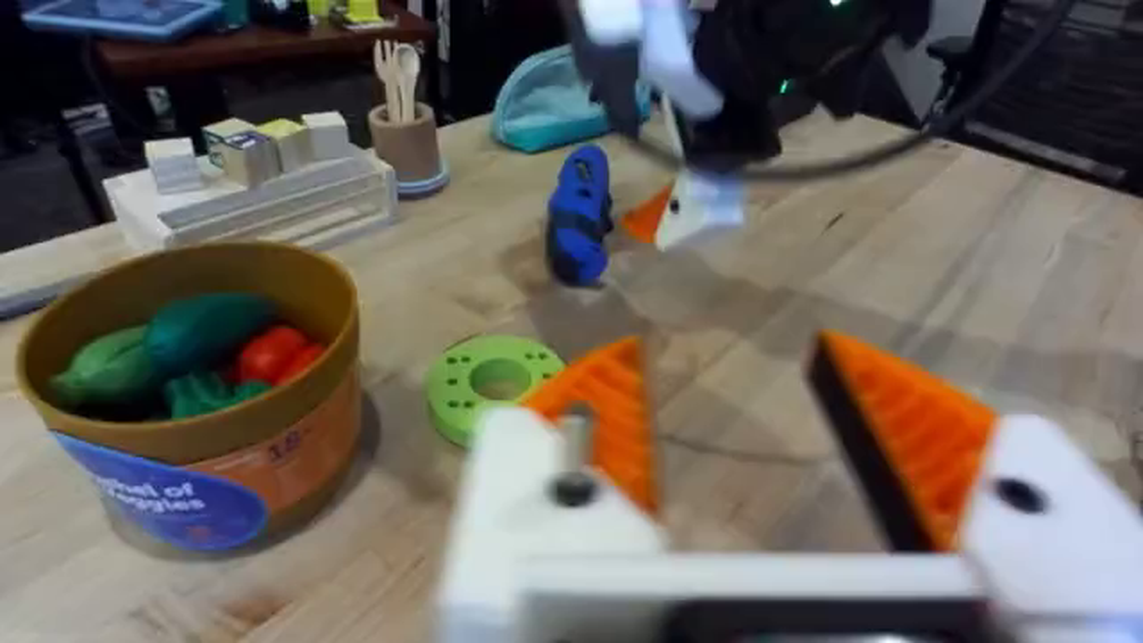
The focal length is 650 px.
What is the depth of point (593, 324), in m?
0.475
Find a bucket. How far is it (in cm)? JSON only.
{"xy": [224, 475], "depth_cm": 27.0}
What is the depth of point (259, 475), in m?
0.281
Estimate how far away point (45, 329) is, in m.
0.288
